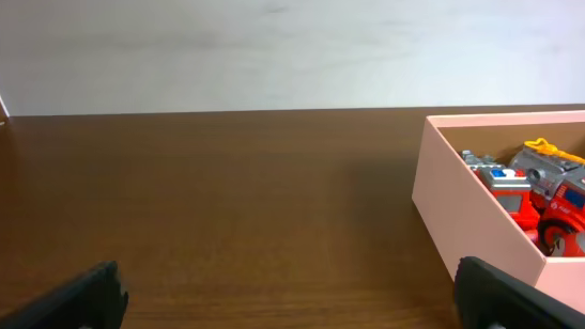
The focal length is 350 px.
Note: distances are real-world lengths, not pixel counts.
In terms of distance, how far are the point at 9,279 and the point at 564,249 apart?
482 millimetres

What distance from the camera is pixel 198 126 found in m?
0.588

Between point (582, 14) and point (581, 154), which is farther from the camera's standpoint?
point (582, 14)

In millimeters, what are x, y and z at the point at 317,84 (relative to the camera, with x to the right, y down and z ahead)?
(43, -140, 608)

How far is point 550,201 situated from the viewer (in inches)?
12.29

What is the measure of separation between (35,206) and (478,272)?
1.582ft

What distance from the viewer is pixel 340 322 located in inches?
10.77

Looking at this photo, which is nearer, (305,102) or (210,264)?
(210,264)

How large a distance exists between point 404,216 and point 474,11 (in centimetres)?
37.5

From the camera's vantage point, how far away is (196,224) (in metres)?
0.376

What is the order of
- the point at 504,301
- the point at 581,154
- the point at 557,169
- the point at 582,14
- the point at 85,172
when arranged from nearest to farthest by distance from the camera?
the point at 504,301 < the point at 557,169 < the point at 581,154 < the point at 85,172 < the point at 582,14

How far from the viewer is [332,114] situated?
607 millimetres

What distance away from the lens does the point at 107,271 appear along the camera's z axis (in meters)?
0.088

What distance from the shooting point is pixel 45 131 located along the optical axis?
1.934ft

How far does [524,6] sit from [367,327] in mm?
546

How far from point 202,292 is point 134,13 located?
18.61 inches

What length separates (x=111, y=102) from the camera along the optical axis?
634 mm

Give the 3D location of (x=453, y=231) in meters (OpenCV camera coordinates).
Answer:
(0.138, 0.057, 0.296)

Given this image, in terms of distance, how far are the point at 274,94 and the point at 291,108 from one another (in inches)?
1.59

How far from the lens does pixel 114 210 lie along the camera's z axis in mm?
401

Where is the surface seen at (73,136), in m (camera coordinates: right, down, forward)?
(-0.365, -0.047, 0.573)

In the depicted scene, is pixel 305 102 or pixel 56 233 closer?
pixel 56 233

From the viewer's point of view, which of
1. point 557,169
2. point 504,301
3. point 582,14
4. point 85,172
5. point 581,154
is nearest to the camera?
point 504,301
